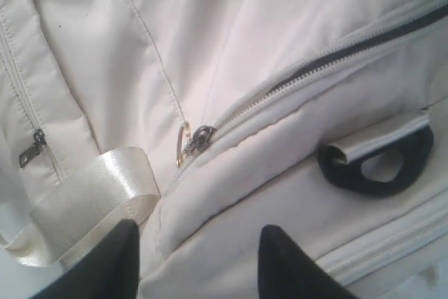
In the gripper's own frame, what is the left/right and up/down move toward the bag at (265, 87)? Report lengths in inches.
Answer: 1.1in right, 1.7in up.
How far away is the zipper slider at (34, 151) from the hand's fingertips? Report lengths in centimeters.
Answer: Approximately 20.4cm.
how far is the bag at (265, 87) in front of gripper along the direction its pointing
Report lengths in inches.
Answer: Roughly 1.9in.
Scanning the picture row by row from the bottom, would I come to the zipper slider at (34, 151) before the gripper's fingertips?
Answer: No.
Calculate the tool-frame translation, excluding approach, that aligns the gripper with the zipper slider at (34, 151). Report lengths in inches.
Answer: 4.7in left, 1.1in down.
